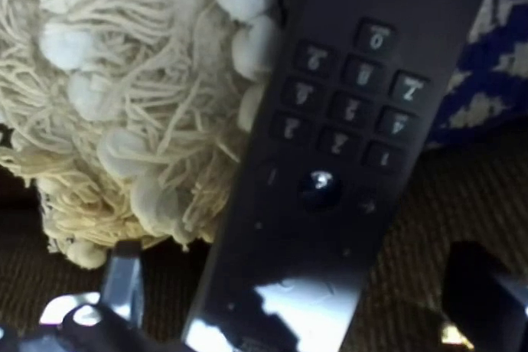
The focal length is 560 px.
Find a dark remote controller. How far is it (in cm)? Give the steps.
Location: (389, 0)
Edges: (250, 138), (402, 191)
Size in the image = sqrt((402 - 250)^2 + (191 - 138)^2) = 161 px
Actual size: about 4.2 cm
Distance = focal length * actual size / size in the image = 560 * 4.2 / 161 = 14.6 cm
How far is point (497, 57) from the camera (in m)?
0.168
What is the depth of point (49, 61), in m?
0.186
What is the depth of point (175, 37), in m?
0.165
